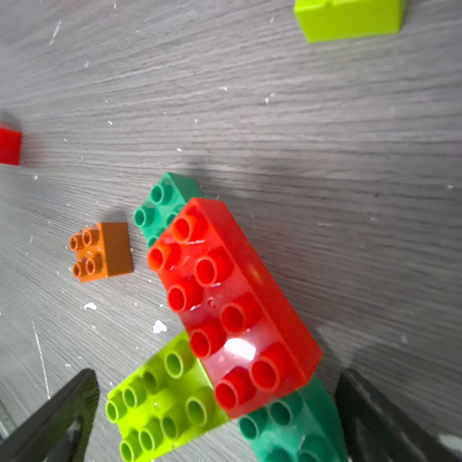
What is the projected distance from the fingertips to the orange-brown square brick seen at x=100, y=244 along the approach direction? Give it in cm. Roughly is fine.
8 cm.
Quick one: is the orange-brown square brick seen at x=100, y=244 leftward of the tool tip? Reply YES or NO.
YES.
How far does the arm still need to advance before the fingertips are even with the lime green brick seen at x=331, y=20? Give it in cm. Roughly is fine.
5 cm.
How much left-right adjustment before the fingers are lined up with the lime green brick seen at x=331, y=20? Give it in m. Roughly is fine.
0.04 m right.
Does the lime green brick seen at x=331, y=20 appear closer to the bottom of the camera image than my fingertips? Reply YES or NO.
NO.
